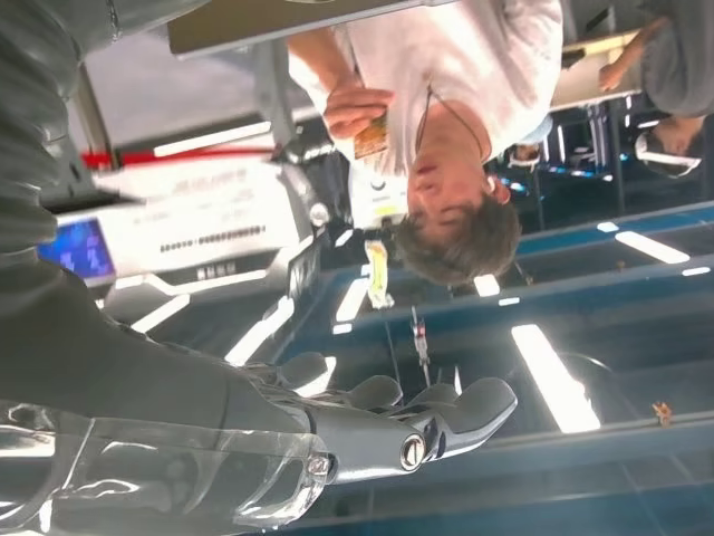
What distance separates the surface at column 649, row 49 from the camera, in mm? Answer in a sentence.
The depth of the surface at column 649, row 49 is 1826 mm.
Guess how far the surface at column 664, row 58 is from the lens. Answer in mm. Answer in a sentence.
Measured from the camera, the surface at column 664, row 58 is 1794 mm away.
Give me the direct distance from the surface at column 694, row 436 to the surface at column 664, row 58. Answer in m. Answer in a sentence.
The straight-line distance between the surface at column 694, row 436 and the surface at column 664, row 58 is 1.628 m.
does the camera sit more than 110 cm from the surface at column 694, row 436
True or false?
True.
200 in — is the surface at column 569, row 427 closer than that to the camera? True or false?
True.
